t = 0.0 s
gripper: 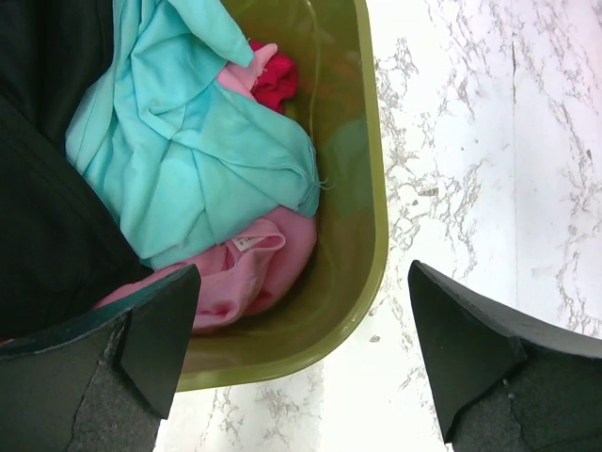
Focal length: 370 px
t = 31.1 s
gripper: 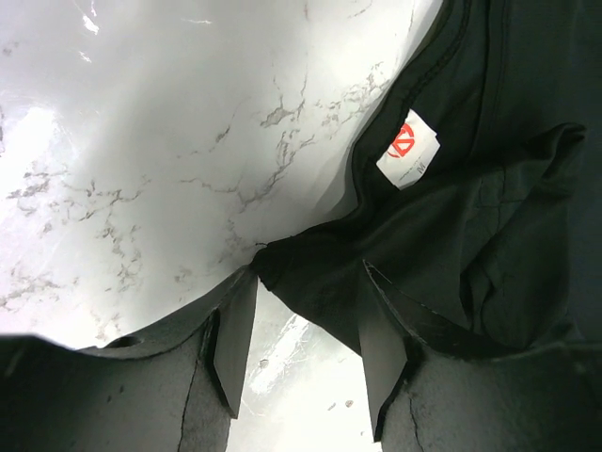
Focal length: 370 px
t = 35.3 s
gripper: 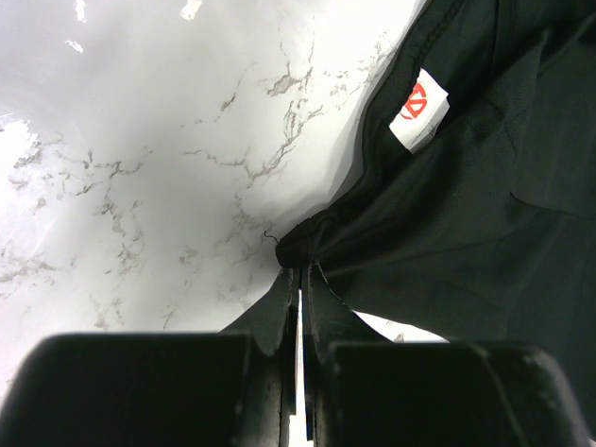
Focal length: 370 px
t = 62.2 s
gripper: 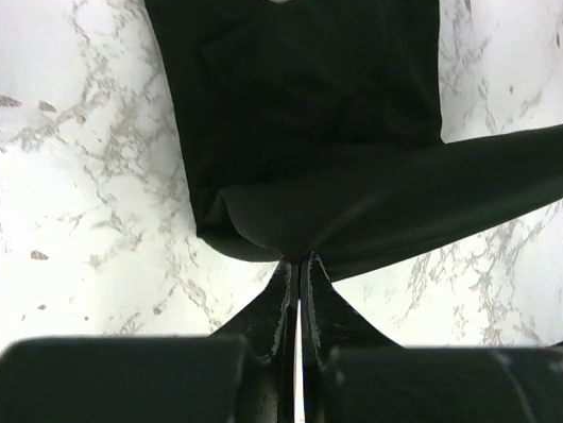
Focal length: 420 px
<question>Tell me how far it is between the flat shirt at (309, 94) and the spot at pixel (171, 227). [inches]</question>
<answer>5.4 in.</answer>
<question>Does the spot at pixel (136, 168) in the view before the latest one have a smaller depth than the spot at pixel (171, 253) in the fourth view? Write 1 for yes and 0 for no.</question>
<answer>1</answer>
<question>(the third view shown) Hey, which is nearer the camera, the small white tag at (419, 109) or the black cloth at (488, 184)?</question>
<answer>The small white tag.</answer>
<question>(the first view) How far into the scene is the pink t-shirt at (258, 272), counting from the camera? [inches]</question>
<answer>10.5 in.</answer>
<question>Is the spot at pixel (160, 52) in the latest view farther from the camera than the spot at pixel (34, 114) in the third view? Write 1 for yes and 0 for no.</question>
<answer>1</answer>
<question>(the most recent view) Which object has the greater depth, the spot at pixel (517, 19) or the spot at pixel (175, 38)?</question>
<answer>The spot at pixel (517, 19).</answer>
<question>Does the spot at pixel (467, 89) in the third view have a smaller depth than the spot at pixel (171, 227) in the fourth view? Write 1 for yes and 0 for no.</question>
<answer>1</answer>
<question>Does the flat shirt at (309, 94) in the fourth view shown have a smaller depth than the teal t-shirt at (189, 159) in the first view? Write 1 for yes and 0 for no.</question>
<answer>0</answer>
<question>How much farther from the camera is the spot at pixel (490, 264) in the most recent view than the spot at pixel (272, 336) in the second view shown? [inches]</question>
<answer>10.2 in.</answer>
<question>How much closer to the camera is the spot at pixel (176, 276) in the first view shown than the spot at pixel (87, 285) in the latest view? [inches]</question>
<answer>5.9 in.</answer>
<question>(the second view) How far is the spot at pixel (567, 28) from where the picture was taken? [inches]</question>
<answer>7.5 in.</answer>
